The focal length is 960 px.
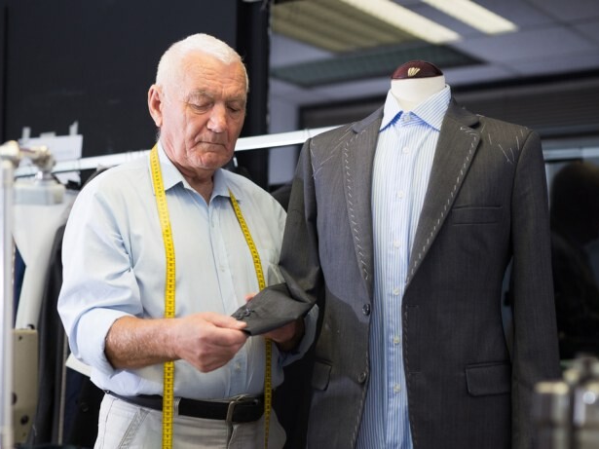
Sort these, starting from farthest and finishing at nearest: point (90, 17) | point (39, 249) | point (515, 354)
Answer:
point (90, 17) > point (39, 249) > point (515, 354)

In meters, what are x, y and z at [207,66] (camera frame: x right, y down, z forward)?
(-0.22, -0.38, 2.31)

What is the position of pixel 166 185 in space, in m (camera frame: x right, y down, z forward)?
(-0.33, -0.10, 2.34)

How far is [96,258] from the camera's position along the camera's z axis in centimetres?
217

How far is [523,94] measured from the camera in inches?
178

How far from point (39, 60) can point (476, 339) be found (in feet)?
9.16

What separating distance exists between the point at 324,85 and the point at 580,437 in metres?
3.71

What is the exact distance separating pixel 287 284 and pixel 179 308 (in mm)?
257

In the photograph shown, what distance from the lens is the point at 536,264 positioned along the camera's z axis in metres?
2.08

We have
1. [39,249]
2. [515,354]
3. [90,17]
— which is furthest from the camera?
[90,17]

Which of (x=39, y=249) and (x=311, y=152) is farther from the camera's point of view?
(x=39, y=249)

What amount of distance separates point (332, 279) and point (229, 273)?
0.26 metres

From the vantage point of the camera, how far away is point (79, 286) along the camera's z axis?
7.08ft

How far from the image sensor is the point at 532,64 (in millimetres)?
4241

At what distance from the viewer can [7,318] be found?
1.56 m

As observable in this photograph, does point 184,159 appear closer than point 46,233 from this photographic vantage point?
Yes

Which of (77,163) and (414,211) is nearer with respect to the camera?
(414,211)

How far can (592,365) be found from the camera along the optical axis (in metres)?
1.30

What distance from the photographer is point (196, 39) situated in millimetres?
2344

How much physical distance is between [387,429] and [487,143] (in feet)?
2.18

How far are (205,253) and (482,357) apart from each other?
0.69 m

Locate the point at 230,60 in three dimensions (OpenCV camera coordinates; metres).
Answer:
(-0.17, -0.40, 2.34)

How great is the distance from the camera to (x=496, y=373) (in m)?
2.07
